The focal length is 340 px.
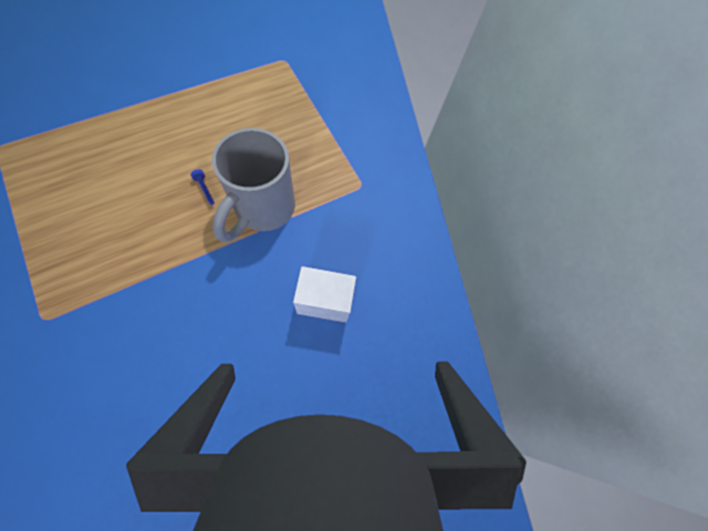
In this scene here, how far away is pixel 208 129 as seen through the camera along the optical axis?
1.320ft

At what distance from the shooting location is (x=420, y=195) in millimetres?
398

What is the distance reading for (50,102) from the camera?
39.7cm

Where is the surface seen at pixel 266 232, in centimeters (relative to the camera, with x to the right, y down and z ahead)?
(-9.5, -3.5, 36.5)

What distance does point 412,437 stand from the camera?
0.31 m

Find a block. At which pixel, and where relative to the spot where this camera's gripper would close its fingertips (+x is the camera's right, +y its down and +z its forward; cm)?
[324, 294], offset (-1.7, -2.5, 13.6)

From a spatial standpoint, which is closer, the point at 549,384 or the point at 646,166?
the point at 646,166

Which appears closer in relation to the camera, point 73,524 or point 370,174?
point 73,524

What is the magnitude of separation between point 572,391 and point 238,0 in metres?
0.80

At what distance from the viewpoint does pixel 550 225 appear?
1.870 ft

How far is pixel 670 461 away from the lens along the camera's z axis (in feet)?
1.38

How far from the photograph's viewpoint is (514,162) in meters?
0.64

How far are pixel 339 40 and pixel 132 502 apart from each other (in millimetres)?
566

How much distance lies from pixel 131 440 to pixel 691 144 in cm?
61.3

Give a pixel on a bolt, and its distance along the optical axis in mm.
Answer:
(199,178), 369 mm

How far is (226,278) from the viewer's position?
344mm

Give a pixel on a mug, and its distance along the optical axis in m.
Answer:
[249, 169], 0.361 m

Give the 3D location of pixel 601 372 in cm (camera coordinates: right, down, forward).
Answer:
(36.9, 16.0, 50.6)

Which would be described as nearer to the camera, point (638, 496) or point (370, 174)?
point (370, 174)

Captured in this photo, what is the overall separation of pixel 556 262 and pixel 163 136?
60.5 cm
